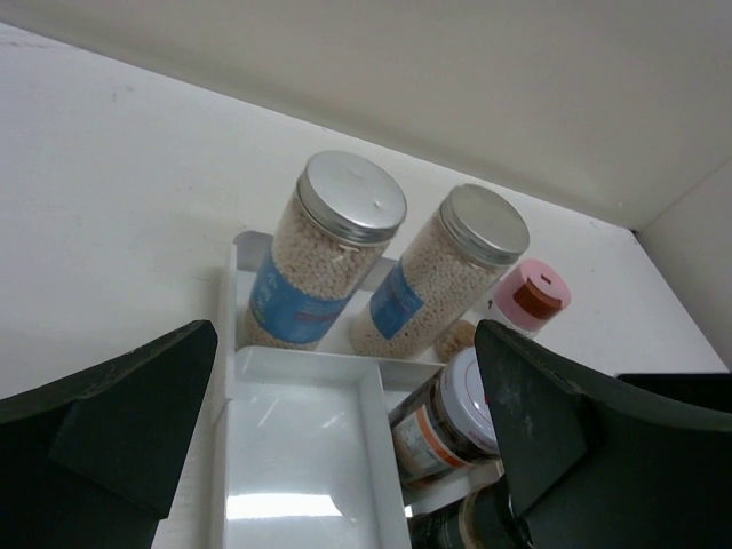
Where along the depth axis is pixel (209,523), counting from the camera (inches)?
About 9 in.
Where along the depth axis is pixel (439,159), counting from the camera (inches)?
About 26 in.
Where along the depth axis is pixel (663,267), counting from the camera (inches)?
About 31 in.
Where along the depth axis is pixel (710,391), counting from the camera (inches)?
About 8 in.
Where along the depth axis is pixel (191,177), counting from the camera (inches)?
About 16 in.
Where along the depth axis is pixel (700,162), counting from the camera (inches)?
About 28 in.
